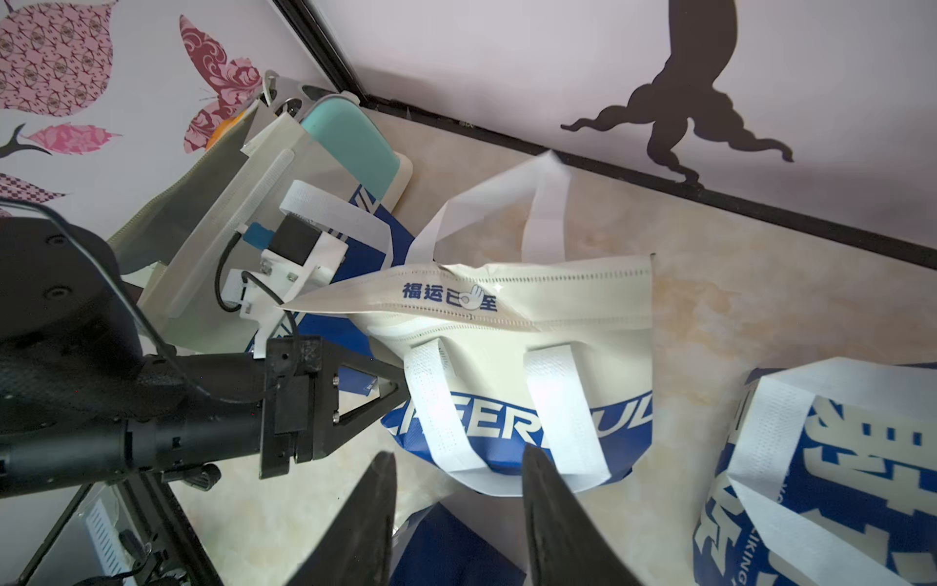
By how much should the gripper move forward to bring its tips level with the takeout bag at (512, 314)? [metres] Use a full sentence.
Answer: The fingertips would draw level with the takeout bag at (512, 314) after a forward move of 0.089 meters.
From the jaws, how far left or right is the takeout bag at (512, 314)? [metres] Use a full sentence.
Answer: The horizontal offset in the image from the tool tip to the takeout bag at (512, 314) is 0.028 meters to the right.
